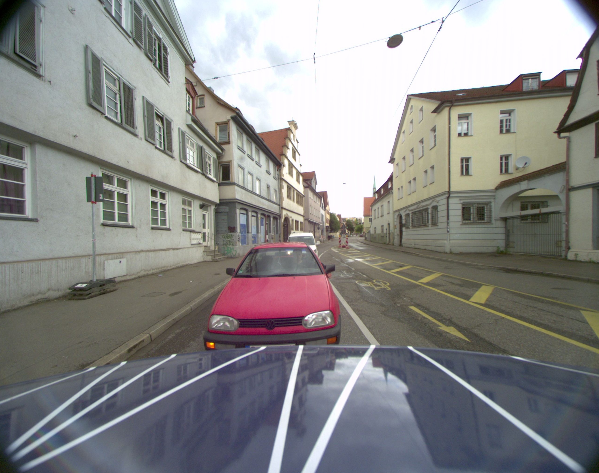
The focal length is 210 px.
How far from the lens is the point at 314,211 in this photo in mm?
41670

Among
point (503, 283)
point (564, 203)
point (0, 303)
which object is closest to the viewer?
point (0, 303)

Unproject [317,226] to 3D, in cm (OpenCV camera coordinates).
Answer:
(403, -206, 4671)

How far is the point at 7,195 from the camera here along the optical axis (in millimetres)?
4515

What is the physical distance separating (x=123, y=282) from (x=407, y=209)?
78.2ft

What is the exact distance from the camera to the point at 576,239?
10.1 meters

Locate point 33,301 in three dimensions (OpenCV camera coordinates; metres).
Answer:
(-5.60, 1.38, 4.50)

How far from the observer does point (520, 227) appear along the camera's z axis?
48.7 ft

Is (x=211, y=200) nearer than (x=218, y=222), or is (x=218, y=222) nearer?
(x=211, y=200)

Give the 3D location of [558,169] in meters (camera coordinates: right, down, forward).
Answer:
(13.50, -3.47, 10.99)

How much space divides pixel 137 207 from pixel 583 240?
1923 centimetres

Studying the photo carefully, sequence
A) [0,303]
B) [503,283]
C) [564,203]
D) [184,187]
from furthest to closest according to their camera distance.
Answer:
[564,203] > [184,187] > [503,283] > [0,303]

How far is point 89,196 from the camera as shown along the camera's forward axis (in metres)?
5.22

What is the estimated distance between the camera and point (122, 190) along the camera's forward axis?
7237mm

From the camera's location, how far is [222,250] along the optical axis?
47.3 feet

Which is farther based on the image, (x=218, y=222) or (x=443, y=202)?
(x=443, y=202)

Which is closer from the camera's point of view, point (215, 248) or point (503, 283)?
point (503, 283)

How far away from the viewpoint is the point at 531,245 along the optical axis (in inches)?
579

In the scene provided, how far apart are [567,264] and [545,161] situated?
8859 mm

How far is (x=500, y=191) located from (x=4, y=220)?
893 inches

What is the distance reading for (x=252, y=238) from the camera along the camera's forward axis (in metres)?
17.2

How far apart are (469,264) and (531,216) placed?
214 inches

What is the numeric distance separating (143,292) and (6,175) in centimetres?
367
